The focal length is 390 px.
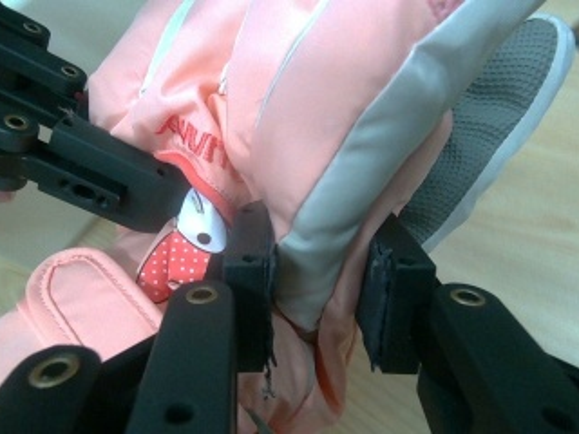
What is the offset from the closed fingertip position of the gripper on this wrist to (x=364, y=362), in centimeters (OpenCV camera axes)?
(3.6, 7.2, 10.0)

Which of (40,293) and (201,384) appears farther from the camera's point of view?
(40,293)

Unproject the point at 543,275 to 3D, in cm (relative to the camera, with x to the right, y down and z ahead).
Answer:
(13.8, 3.2, 21.8)

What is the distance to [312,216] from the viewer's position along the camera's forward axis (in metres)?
0.077

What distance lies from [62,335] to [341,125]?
2.72 inches

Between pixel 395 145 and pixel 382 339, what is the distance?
1.51 inches

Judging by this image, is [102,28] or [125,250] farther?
[102,28]

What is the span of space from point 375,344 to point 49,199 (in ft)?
0.862

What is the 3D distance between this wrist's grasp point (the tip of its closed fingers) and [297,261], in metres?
0.029

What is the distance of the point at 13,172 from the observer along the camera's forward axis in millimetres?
95

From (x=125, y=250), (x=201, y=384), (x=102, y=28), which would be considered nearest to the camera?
(x=201, y=384)

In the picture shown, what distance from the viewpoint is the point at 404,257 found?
0.077 meters

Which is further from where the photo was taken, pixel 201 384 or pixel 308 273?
pixel 308 273

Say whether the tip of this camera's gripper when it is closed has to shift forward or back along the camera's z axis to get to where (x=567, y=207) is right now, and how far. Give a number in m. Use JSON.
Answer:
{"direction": "forward", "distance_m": 0.123}

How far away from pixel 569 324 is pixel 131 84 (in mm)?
228

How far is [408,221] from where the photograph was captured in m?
0.118

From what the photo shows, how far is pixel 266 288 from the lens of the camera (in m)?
0.073

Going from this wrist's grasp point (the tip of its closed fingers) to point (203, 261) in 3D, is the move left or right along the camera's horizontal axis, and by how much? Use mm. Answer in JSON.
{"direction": "left", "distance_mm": 23}

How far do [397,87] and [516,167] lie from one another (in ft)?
0.754

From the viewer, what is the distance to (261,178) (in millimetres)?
83

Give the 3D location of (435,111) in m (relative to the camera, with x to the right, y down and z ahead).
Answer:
(0.025, -0.018, 0.068)

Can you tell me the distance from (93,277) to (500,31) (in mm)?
90

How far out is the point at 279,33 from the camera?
7.7 centimetres

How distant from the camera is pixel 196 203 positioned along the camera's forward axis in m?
0.091

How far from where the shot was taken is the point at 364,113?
0.217 ft

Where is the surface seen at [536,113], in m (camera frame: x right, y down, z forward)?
(0.066, -0.028, 0.108)

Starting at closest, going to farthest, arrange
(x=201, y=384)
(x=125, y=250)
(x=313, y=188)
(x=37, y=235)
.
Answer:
(x=201, y=384) < (x=313, y=188) < (x=125, y=250) < (x=37, y=235)
